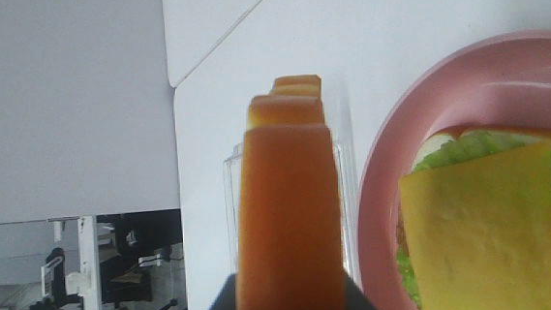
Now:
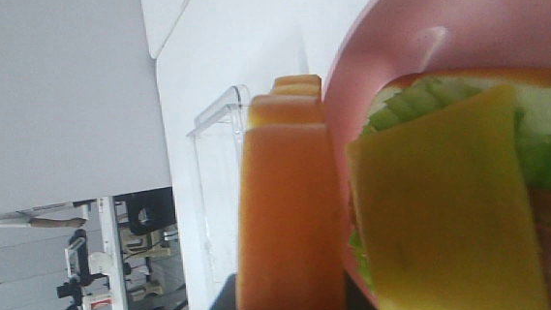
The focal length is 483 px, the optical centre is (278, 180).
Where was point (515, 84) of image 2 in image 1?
out of view
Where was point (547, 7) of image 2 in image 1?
out of view
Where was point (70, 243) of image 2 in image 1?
[47, 261]
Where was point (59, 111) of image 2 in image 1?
[80, 132]
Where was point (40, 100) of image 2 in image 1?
[62, 120]
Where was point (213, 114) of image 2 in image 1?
hidden
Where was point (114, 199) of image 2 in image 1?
[99, 219]
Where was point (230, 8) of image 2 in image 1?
[269, 52]
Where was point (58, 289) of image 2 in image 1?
[31, 308]
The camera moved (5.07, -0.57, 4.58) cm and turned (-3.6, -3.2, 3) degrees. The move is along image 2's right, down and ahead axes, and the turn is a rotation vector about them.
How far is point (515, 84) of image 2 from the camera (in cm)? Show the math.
In image 1: out of view, so can't triangulate
Estimated depth: about 14.4 cm
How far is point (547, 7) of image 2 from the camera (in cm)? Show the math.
In image 1: out of view, so can't triangulate
Estimated depth: about 14.7 cm
